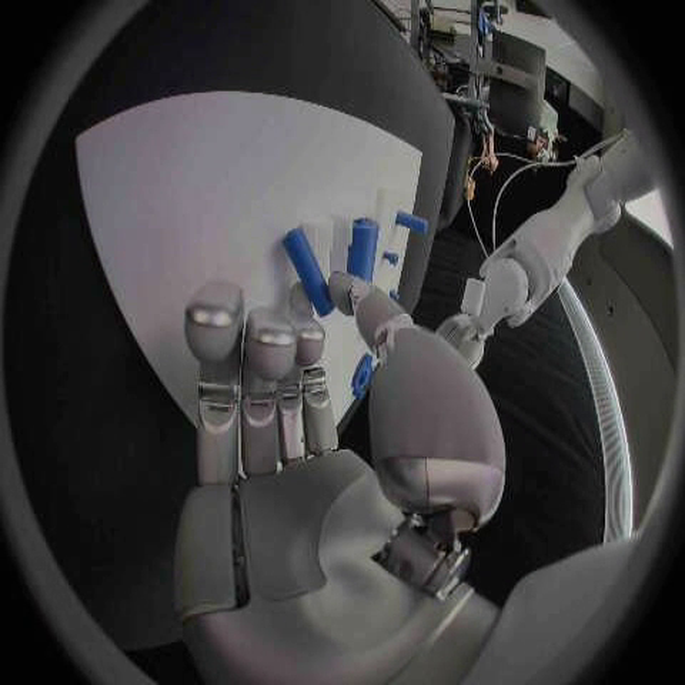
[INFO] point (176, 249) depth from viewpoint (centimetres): 7.0
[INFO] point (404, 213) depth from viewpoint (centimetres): 22.8
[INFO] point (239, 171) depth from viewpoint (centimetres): 7.9
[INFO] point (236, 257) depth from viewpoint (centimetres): 9.9
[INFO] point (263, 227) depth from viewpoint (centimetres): 10.6
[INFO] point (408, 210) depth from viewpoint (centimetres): 27.2
